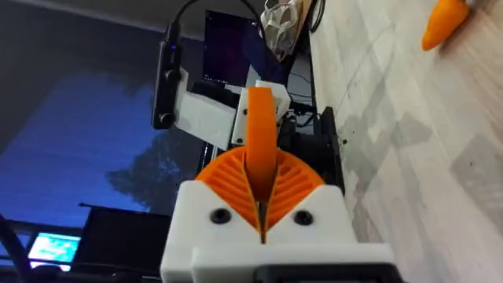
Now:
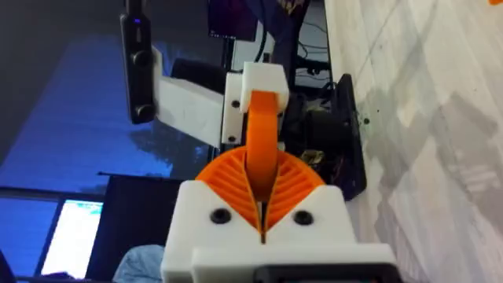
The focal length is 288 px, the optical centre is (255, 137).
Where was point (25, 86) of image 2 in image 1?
[16, 114]
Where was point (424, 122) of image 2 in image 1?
[387, 135]
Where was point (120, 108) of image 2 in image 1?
[109, 142]
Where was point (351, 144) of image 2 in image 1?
[332, 161]
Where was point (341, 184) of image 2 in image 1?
hidden
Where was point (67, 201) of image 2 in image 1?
[40, 234]
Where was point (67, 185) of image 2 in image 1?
[46, 216]
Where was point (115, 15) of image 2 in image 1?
[115, 55]
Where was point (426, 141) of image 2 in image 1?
[388, 149]
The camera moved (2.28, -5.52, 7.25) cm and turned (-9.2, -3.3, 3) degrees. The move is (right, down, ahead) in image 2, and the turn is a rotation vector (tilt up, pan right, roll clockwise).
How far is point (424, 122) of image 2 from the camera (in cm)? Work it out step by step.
Match in image 1: (387, 135)
Lens distortion: small
Without the rotation = (387, 135) rotated by (9.2, 3.3, -3) degrees = (409, 80)
Parallax in y = 80 − 122 = -42 px
Pixels from centre = 80 − 137 = -57 px
Depth = (focal length × move down − pixels from centre × move ahead) / parallax = (288 × (-5.52) − (-57) × 7.25) / (-42) = (-1589.76 − (-413.25)) / (-42) = -1176.51 / (-42) = 28.0 cm
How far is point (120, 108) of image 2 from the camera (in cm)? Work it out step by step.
Match in image 1: (109, 142)
Lens distortion: small
Without the rotation = (109, 142) rotated by (9.2, 3.3, -3) degrees = (127, 103)
Parallax in x = 127 − 120 = 7 px, too small to triangulate
Depth ≈ 229.9 cm
